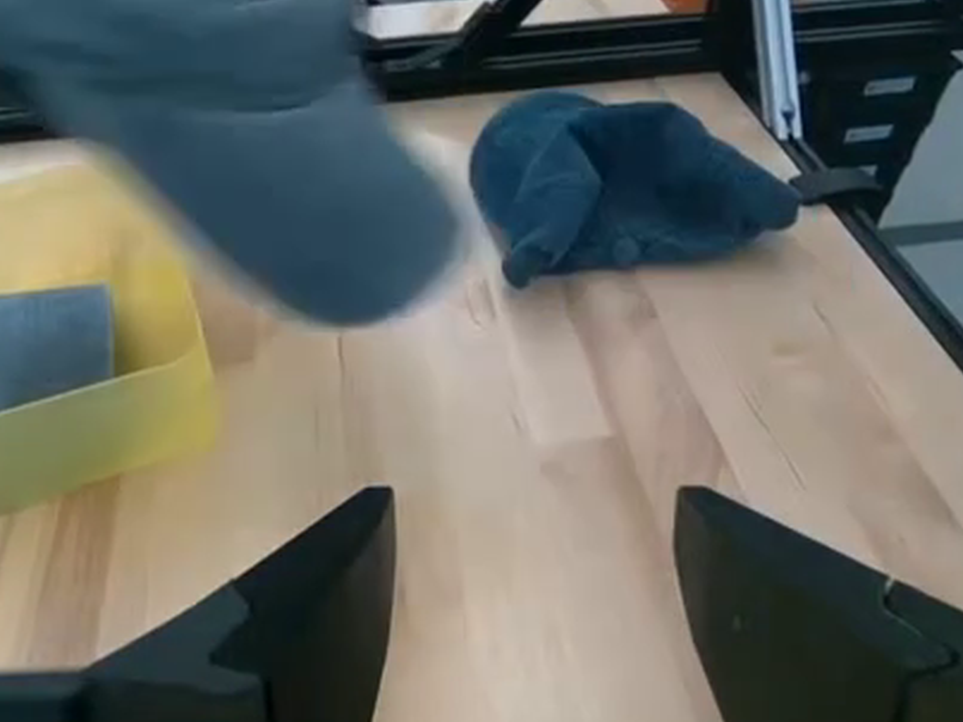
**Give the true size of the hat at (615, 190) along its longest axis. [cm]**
Around 17.6 cm, longest side.

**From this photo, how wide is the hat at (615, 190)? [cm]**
Close to 10.2 cm.

